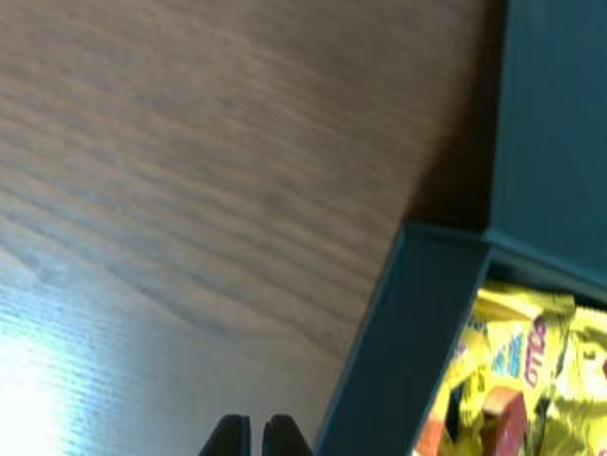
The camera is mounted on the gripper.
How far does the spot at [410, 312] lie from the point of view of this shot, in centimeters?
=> About 25.0 cm.
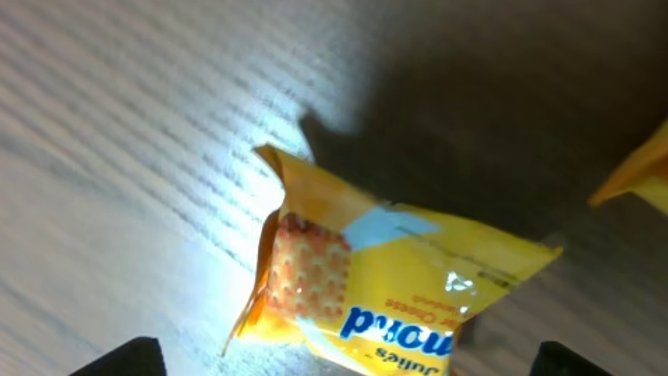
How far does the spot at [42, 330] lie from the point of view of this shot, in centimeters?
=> About 17.3 cm.
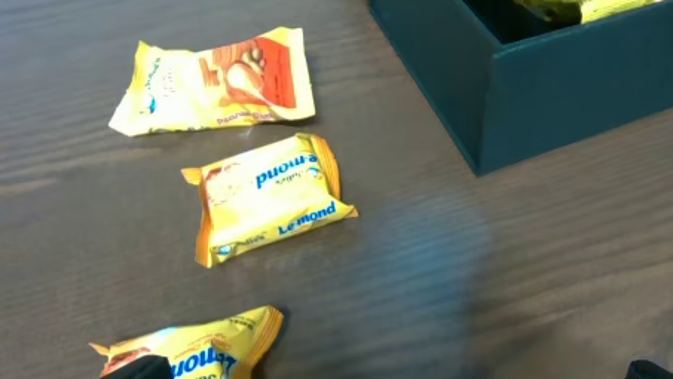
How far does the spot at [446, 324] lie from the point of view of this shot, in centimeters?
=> About 20.7 cm.
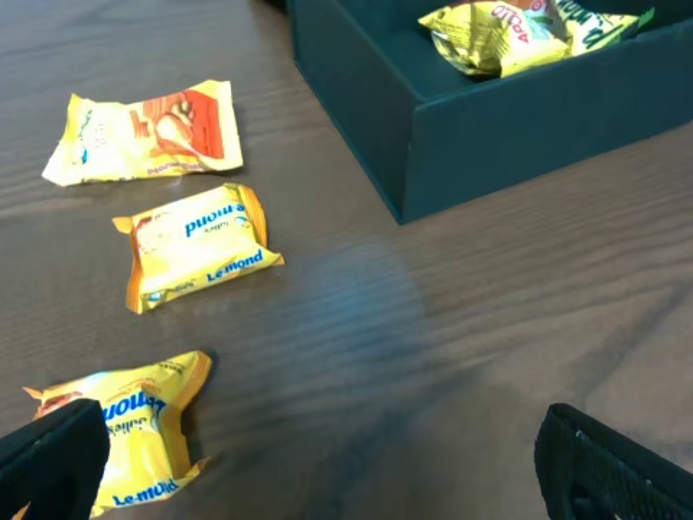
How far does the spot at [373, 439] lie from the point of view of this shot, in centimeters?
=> About 19.7 cm.
